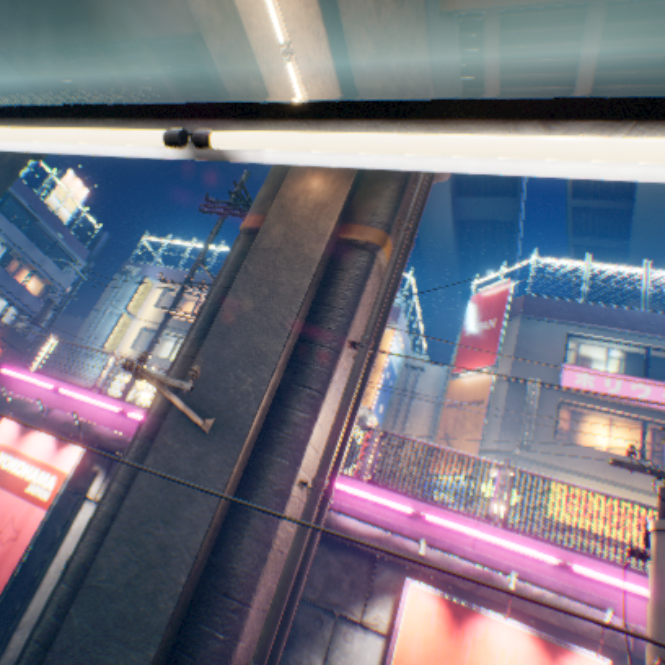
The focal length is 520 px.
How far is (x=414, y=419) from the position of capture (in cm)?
2857

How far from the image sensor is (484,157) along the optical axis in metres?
1.86

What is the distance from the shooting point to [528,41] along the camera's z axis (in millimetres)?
10537

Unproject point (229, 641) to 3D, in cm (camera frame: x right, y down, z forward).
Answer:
(-143, 408, 732)

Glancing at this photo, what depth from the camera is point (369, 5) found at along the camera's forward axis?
8.12 metres

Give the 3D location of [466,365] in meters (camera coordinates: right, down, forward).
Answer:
(5.82, 1.32, 24.27)

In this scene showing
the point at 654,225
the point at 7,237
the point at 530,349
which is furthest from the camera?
the point at 7,237

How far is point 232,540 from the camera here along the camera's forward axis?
785 centimetres

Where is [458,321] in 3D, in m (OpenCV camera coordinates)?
(11.49, -1.30, 50.41)

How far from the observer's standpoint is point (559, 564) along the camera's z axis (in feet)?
30.0

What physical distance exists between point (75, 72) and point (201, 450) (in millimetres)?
13292

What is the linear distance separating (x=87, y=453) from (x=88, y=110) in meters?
10.8

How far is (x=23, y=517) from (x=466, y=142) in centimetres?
1197

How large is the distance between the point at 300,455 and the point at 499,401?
15.2m

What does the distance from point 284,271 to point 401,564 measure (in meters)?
5.42

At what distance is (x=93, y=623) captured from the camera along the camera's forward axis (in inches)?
287

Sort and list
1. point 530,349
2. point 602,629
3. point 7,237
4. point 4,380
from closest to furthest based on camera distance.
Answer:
point 602,629 < point 4,380 < point 530,349 < point 7,237

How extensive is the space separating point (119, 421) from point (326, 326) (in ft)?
20.7

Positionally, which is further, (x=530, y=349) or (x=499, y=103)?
(x=530, y=349)

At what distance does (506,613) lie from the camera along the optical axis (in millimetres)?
8232

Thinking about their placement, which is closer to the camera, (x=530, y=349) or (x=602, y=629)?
(x=602, y=629)

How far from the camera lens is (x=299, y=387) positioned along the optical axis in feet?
29.0

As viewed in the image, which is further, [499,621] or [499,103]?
[499,621]
